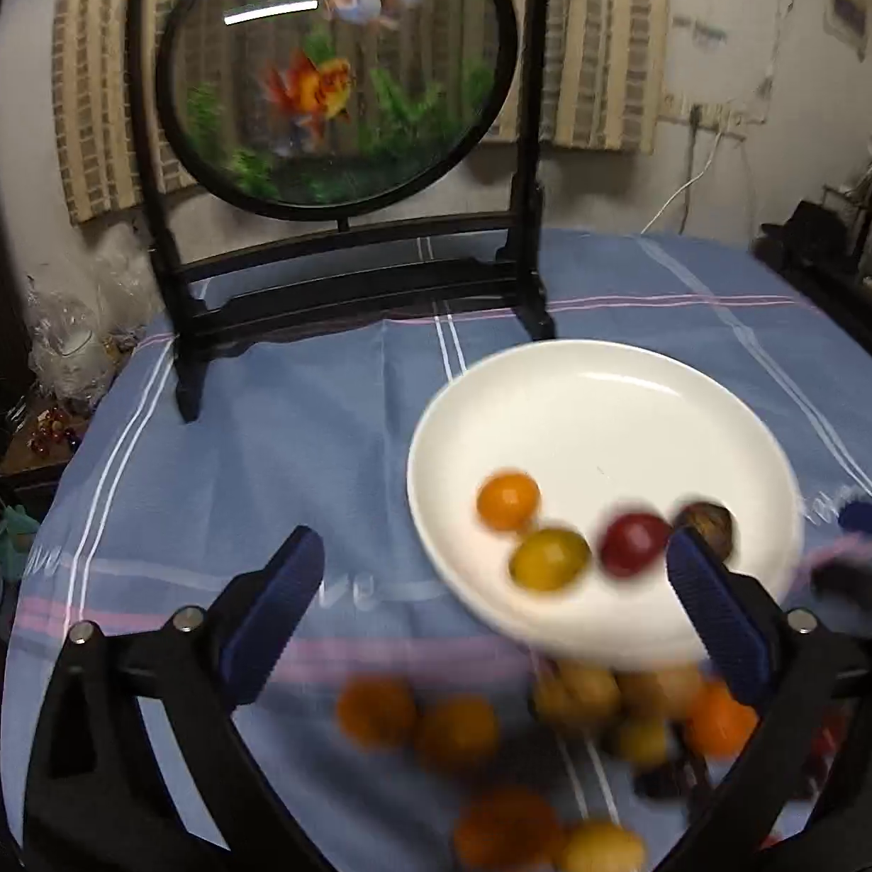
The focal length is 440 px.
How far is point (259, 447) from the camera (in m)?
0.288
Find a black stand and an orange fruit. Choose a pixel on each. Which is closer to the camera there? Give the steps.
Black stand: at (337, 98), depth ~ 26.9 cm
Orange fruit: at (508, 500), depth ~ 23.3 cm
Compare the depths: 23.3 < 26.9
Answer: orange fruit
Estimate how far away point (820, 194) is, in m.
1.066
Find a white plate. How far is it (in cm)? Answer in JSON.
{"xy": [606, 410], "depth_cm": 32.8}
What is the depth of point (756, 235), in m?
1.159
